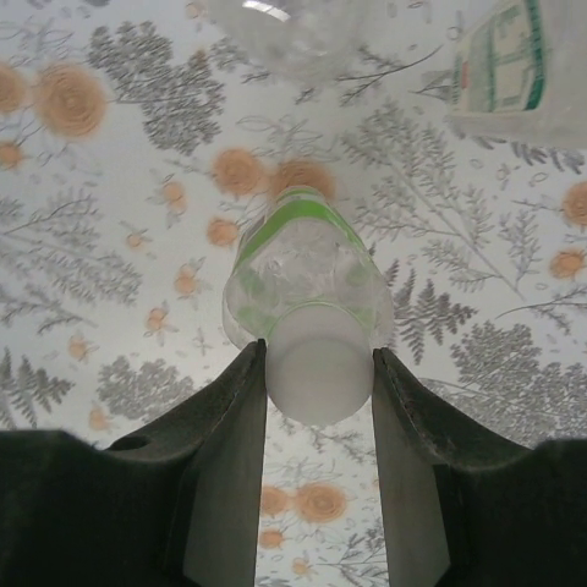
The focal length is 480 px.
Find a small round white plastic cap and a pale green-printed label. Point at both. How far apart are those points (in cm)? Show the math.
Small round white plastic cap: pixel (318, 357), depth ≈ 13.7 cm
Pale green-printed label: pixel (500, 58), depth ≈ 19.1 cm
Gap in the image plane ≈ 13.3 cm
Depth gap = 19.1 − 13.7 = 5.4 cm
Total distance = √(gap in the image plane² + depth gap²) = √(13.3² + 5.4²) = 14.4 cm
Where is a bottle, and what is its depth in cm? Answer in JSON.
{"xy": [307, 290], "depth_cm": 16.8}
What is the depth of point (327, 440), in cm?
35.4
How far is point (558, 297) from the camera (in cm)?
31.4
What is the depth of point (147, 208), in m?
0.303
